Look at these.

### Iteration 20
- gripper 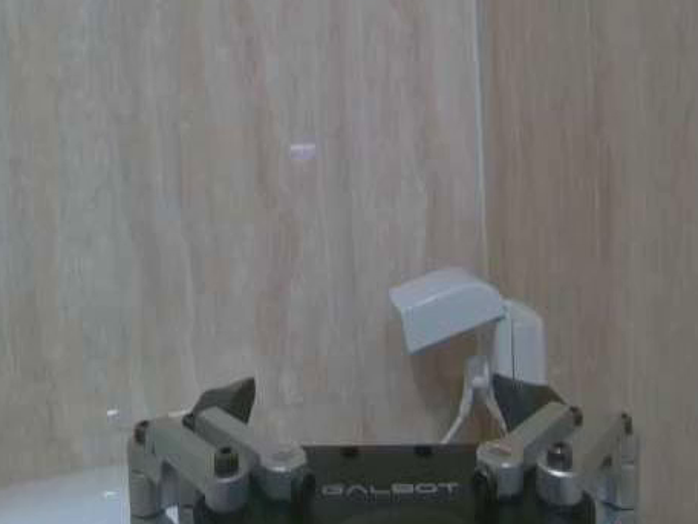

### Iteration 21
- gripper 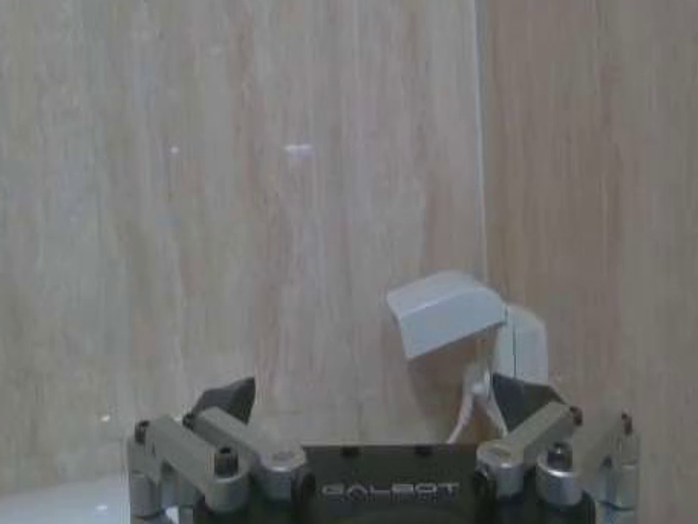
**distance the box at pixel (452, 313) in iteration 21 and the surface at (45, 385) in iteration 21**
464 millimetres

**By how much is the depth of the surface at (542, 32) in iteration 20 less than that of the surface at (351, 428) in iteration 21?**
130 millimetres

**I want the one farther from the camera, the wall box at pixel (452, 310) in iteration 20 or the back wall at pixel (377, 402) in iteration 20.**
the back wall

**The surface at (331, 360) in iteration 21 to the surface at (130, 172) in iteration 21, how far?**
284 millimetres

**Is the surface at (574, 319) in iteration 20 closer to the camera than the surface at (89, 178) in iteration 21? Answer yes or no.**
yes

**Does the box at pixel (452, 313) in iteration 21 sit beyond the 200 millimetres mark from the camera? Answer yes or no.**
yes

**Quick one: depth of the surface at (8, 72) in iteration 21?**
535 millimetres

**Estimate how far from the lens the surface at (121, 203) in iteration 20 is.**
585 millimetres

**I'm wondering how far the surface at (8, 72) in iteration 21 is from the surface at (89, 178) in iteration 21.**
117 millimetres

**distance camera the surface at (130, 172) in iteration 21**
563 millimetres

